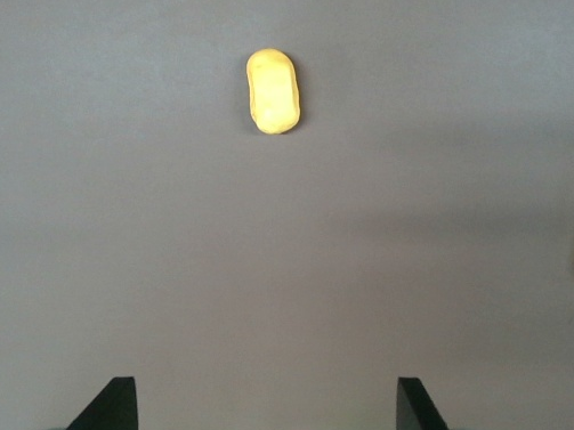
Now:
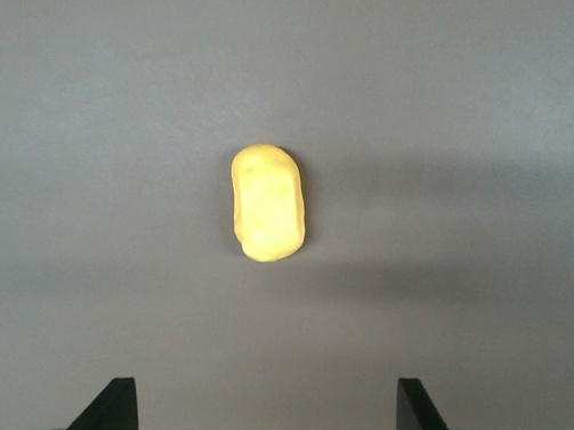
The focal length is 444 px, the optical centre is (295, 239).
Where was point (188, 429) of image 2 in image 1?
[224, 264]
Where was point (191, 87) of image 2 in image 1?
[214, 9]
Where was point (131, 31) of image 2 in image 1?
out of view
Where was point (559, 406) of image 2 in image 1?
[485, 237]
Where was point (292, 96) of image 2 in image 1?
[287, 13]
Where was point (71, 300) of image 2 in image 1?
[137, 173]
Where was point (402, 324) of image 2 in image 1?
[372, 180]
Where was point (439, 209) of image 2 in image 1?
[396, 93]
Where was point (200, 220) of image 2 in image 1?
[226, 109]
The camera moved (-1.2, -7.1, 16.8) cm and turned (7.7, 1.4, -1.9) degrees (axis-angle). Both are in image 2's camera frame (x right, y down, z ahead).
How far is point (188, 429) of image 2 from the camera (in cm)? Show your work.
Match in image 1: (224, 264)
Lens distortion: small
Corrected for the turn = (224, 264) rotated by (-7.7, -1.4, 1.9) degrees = (210, 322)
Shift in y = 322 − 429 = -107 px
Pixels from centre = 322 − 239 = 83 px
Depth = (focal length × move down − pixels from centre × move ahead) ÷ shift = (444 × (-7.1) − 83 × 16.8) ÷ (-107) = (-3152.4 − 1394.4) ÷ (-107) = -4546.8 ÷ (-107) = 42.5 cm
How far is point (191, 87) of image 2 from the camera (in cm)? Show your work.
Match in image 1: (214, 9)
Lens distortion: small
Corrected for the turn = (214, 9) rotated by (-7.7, -1.4, 1.9) degrees = (214, 77)
Shift in x = 214 − 191 = 23 px
Pixels from centre = 214 − 295 = -81 px
Depth = (focal length × move right − pixels from centre × move ahead) ÷ shift = (444 × (-1.2) − (-81) × 16.8) ÷ 23 = (-532.8 − (-1360.8)) ÷ 23 = 828 ÷ 23 = 36.0 cm
